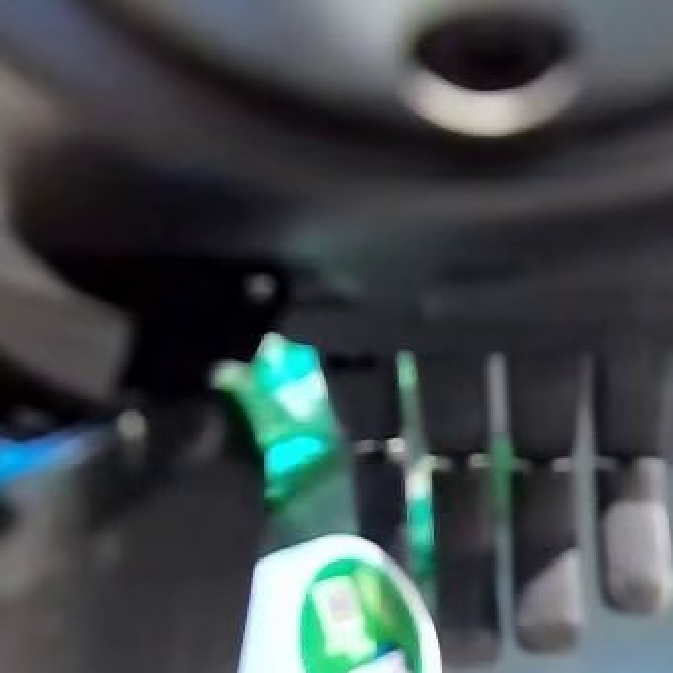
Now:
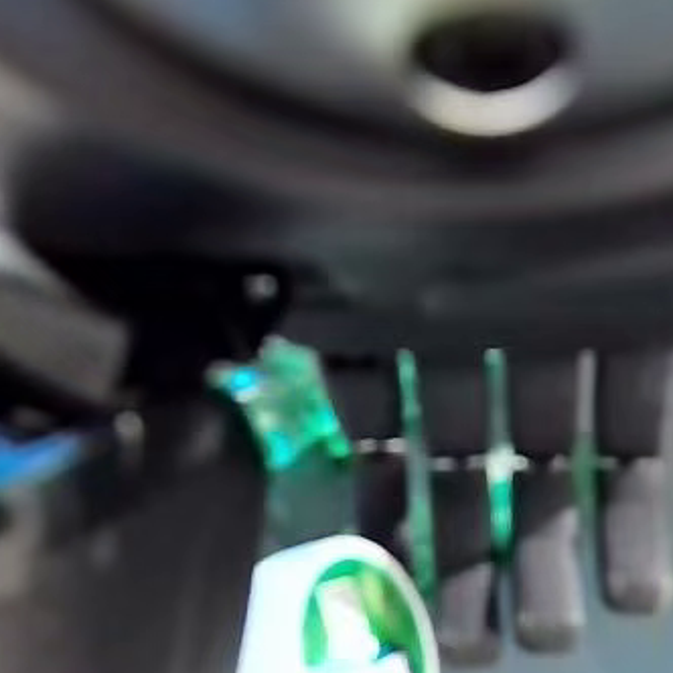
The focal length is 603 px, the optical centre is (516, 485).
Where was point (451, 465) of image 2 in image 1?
moved
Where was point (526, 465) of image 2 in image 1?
moved
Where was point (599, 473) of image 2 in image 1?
moved
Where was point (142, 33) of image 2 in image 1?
on the gripper
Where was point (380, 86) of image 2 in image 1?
on the gripper
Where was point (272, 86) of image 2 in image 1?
on the gripper
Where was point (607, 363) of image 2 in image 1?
on the gripper
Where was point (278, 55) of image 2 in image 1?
on the gripper
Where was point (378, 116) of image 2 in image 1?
on the gripper
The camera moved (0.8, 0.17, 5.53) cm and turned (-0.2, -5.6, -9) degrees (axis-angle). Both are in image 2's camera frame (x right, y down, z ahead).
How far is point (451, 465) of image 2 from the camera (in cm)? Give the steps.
Match in image 1: it moved, so can't triangulate
Depth ≈ 13.3 cm
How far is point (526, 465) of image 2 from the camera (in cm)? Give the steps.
Match in image 1: it moved, so can't triangulate
Depth ≈ 13.1 cm
